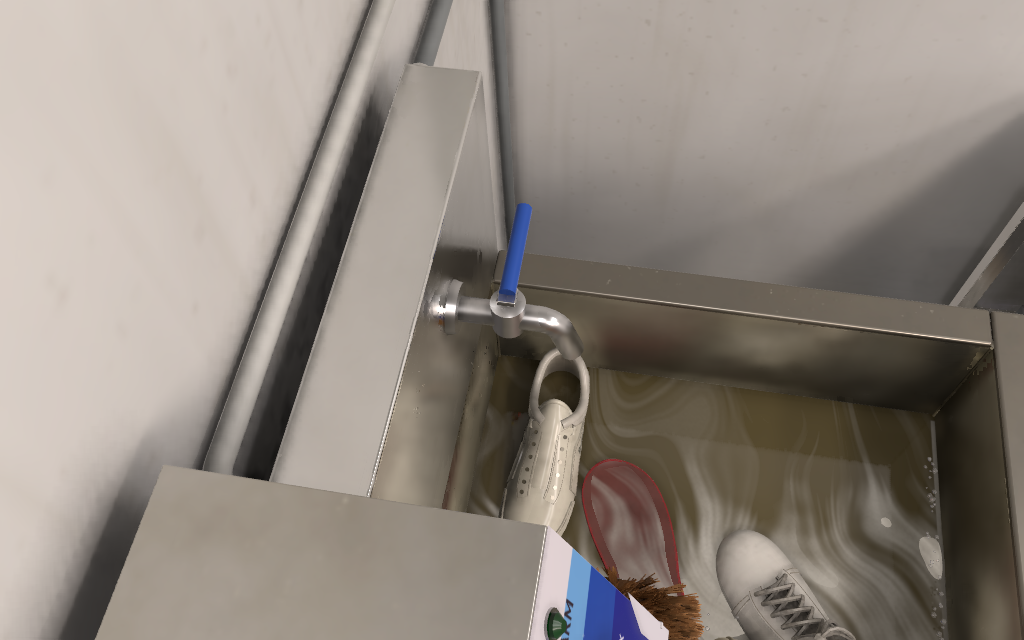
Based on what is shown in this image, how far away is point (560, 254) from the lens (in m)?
1.814

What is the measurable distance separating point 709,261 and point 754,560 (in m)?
0.867

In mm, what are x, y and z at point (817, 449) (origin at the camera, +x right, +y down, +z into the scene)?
(353, 150, 1054)

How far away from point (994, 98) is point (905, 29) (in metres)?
0.189

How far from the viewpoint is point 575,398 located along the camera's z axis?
1098 mm

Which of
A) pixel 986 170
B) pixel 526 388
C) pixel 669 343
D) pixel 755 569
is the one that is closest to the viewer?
pixel 755 569

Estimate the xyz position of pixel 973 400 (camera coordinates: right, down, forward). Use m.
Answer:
(0.486, 0.085, 0.959)

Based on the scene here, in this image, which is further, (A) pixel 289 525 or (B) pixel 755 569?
(B) pixel 755 569

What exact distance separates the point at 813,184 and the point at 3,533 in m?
1.370

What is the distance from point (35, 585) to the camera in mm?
412

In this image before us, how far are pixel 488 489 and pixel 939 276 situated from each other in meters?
1.053

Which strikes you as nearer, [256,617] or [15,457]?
[15,457]

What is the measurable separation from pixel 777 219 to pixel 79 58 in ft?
4.520

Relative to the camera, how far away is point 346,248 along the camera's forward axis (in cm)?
69.0

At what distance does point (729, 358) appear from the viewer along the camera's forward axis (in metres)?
1.040

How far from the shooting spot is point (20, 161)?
0.365 meters

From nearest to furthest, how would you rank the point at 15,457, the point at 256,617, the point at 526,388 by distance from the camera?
1. the point at 15,457
2. the point at 256,617
3. the point at 526,388

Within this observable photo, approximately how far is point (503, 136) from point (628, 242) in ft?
1.199

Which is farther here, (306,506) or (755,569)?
(755,569)

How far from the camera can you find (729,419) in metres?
1.077

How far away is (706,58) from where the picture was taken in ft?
4.334

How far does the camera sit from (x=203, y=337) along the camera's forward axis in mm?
545

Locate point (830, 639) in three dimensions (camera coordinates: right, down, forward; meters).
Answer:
(0.312, 0.313, 0.892)
